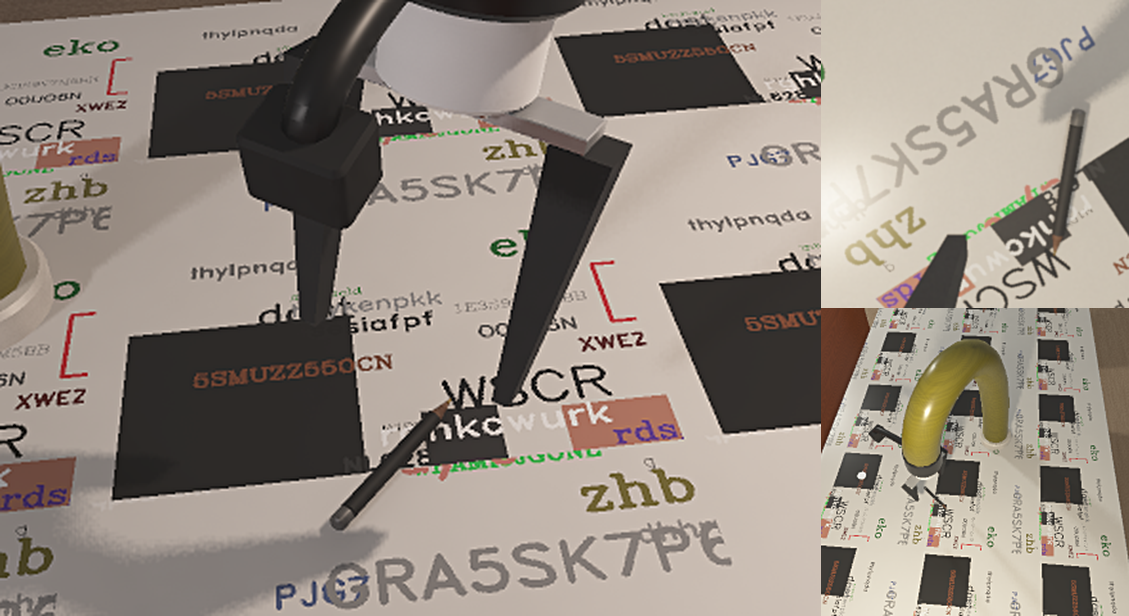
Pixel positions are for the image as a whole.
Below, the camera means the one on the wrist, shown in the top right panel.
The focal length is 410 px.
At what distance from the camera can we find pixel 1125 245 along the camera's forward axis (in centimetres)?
24.3

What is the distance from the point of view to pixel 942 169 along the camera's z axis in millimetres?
233

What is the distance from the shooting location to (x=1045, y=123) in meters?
0.221

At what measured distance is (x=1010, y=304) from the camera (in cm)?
26.0

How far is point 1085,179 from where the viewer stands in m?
0.231

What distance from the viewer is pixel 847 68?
21.8 cm

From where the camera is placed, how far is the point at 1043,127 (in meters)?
0.222
